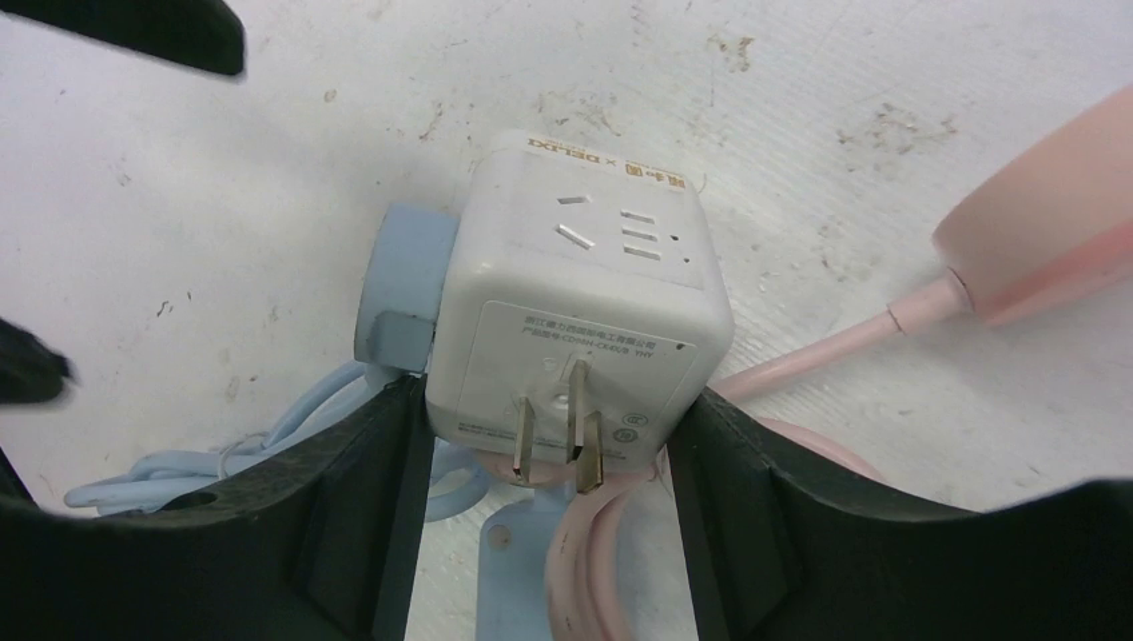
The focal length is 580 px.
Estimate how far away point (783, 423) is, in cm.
19.5
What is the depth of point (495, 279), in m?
0.103
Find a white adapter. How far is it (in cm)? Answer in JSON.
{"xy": [584, 301], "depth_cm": 10.5}
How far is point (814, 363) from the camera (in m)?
0.188
